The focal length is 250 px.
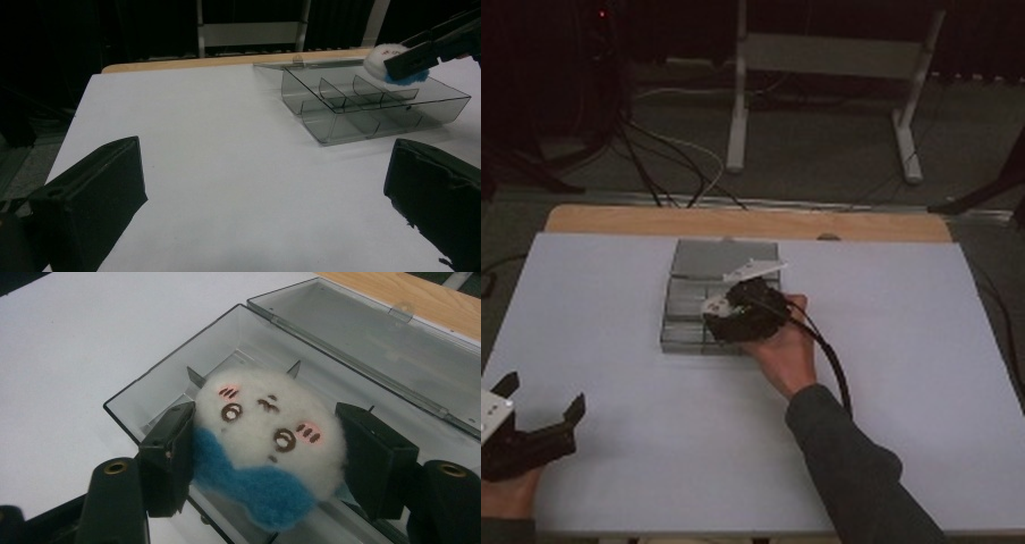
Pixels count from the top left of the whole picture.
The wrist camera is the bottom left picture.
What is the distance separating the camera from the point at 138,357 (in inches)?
8.87

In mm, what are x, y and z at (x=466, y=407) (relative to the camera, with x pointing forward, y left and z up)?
(185, -171, 0)

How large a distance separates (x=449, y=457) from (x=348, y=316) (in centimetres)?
14.7

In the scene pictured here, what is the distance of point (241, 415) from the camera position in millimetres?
75

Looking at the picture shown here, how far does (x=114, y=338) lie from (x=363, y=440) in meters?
0.24

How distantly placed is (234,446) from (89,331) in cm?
24.6

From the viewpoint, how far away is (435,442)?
0.565 feet

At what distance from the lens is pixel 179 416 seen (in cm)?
8.1

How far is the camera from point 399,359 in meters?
0.21

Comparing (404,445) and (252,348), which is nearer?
(404,445)

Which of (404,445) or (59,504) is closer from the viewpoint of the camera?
(404,445)

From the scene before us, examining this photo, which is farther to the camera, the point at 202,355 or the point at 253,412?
the point at 202,355

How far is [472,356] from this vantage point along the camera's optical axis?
0.679 feet

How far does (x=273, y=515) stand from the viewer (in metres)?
0.07

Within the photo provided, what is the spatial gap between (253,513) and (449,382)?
0.690ft

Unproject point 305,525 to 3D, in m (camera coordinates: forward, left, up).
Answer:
(0.149, -0.040, -0.071)

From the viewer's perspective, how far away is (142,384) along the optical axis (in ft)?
0.52
